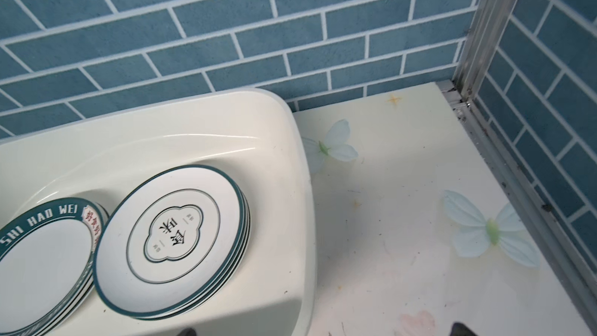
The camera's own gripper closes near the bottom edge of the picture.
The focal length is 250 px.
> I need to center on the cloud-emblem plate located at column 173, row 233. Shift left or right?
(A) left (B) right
A
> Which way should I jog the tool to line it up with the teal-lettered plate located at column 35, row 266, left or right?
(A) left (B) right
A
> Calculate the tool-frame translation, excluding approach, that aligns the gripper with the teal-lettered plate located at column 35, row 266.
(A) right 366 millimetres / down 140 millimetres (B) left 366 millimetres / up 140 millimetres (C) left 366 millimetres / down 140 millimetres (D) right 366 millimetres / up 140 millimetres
C
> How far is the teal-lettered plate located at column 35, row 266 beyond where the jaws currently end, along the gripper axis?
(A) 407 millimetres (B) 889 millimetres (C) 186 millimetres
C
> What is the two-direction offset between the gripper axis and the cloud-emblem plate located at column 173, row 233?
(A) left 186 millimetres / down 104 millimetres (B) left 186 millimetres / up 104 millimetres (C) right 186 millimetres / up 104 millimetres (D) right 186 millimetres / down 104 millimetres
A
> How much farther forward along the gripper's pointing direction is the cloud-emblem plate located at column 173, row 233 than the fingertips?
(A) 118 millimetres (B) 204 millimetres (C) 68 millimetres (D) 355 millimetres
B
